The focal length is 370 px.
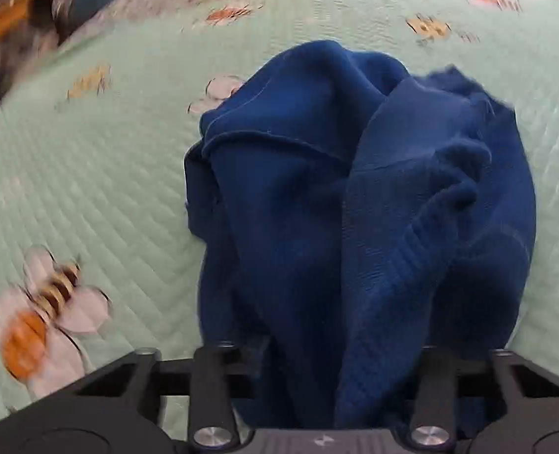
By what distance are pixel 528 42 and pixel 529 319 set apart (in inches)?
19.83

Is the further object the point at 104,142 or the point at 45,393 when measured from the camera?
the point at 104,142

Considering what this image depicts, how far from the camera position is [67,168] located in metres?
0.383

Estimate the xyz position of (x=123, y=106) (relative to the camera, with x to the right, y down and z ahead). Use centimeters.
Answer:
(-21.3, -16.2, 45.1)

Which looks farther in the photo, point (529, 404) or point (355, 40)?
point (355, 40)

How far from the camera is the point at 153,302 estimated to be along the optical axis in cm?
24.1

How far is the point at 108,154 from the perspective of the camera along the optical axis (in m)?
0.380

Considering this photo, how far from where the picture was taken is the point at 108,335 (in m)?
0.229

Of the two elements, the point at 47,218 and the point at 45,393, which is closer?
the point at 45,393

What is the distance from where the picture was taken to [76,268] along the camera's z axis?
0.277 meters

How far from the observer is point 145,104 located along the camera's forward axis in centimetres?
43.9

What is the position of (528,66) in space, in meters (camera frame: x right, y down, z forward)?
(0.329, -0.225, 0.384)

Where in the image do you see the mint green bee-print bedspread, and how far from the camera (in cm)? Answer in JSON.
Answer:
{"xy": [96, 196], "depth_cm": 33.4}

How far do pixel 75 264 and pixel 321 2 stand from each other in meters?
0.635

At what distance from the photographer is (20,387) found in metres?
0.205

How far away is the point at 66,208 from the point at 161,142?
12.2cm

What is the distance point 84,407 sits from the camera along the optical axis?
65mm

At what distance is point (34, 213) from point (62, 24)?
79.86 inches

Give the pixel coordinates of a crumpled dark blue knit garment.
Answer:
(359,196)
